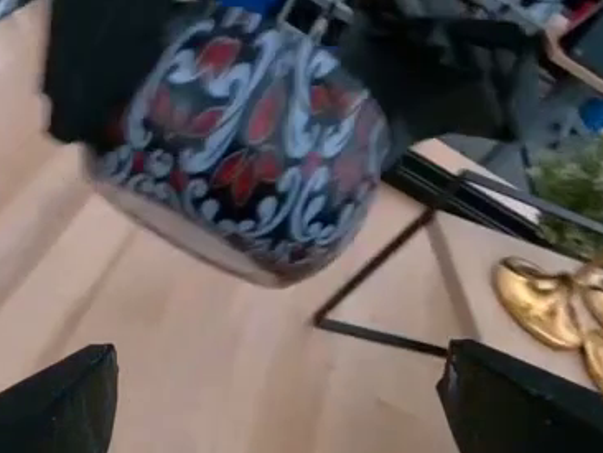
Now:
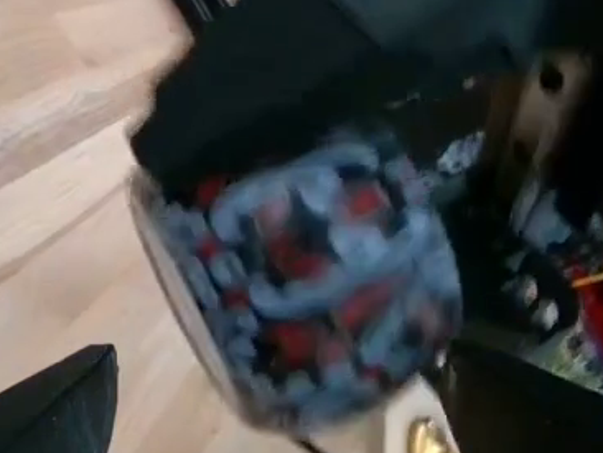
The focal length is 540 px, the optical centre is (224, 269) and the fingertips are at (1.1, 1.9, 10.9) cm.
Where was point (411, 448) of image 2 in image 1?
[500, 292]
